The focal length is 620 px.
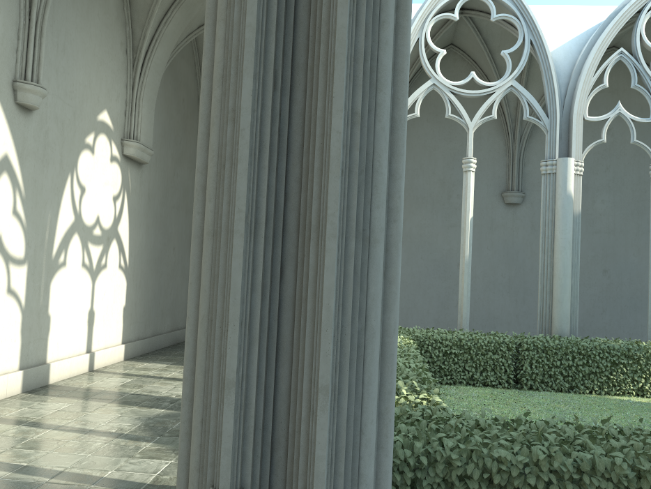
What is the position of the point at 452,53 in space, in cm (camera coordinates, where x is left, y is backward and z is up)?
(-322, -1572, 486)

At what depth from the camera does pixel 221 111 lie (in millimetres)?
2973

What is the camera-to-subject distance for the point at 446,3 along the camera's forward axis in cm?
1160

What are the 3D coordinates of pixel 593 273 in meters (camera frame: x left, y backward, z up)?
(-6.56, -15.12, -0.72)

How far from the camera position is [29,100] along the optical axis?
801 cm

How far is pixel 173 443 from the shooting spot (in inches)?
246

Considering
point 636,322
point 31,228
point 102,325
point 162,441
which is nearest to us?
point 162,441

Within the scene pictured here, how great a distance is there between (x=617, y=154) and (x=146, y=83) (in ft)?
36.7

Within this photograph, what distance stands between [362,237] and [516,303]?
13263mm

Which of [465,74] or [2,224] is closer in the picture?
[2,224]

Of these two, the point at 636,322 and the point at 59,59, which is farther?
the point at 636,322

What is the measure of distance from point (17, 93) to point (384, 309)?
22.6ft

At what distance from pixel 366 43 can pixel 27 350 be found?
7475mm

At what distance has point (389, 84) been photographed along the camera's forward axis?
116 inches

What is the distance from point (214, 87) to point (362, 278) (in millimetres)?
1175

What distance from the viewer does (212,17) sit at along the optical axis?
3110 millimetres

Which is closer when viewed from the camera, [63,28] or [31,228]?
[31,228]

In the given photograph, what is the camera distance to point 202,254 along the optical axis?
10.0 ft

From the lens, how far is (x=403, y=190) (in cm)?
301

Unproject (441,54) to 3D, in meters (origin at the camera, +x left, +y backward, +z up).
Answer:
(-2.17, -11.54, 3.54)

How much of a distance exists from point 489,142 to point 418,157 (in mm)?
1803

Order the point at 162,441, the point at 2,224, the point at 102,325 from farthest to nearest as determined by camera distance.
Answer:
the point at 102,325 → the point at 2,224 → the point at 162,441

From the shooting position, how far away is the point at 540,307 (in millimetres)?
11128
